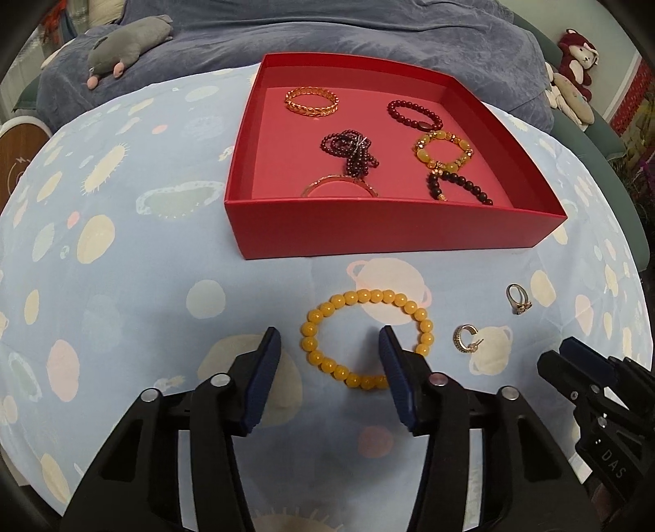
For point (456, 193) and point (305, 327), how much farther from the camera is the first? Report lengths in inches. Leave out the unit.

2.5

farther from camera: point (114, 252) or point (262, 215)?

point (114, 252)

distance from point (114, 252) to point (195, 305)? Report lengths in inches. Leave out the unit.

3.4

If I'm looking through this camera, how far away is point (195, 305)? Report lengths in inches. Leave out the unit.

5.0

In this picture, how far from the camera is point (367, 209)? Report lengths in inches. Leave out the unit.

4.4

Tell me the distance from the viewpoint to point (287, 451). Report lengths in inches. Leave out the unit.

3.9

